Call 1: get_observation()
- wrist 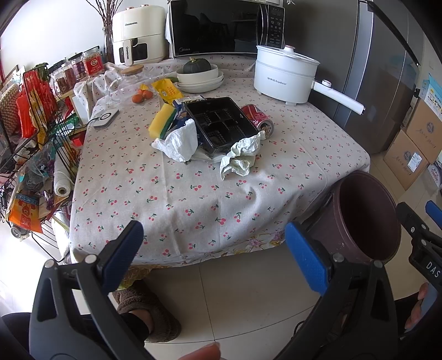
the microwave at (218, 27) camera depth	0.454 meters.
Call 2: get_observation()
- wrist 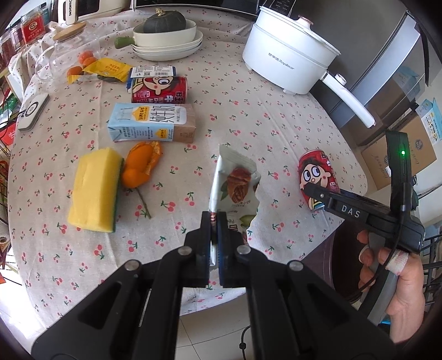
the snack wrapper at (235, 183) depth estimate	0.115 meters.
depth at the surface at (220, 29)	0.389 meters.
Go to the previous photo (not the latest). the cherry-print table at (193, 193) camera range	0.274 meters.
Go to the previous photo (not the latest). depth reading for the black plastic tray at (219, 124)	0.314 meters.
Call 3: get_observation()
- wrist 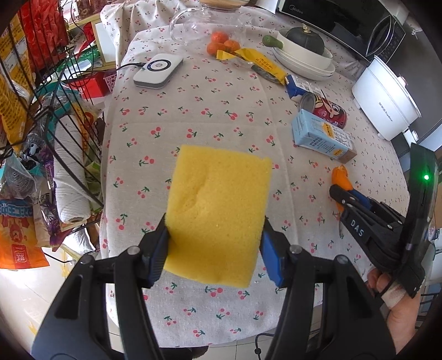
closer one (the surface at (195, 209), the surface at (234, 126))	The surface at (195, 209).
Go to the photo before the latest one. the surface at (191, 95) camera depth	0.270 meters.
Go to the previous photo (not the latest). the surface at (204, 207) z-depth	0.205 meters.
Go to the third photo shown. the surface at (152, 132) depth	0.201 meters.
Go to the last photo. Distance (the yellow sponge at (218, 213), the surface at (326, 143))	0.205 meters.
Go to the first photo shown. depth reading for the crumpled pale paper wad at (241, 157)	0.288 meters.
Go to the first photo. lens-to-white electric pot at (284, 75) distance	0.429 meters.
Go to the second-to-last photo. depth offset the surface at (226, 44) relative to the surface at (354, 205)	0.281 meters.
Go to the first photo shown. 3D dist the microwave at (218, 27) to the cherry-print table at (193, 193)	0.602 meters.
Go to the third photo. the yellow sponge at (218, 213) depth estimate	0.097 meters.
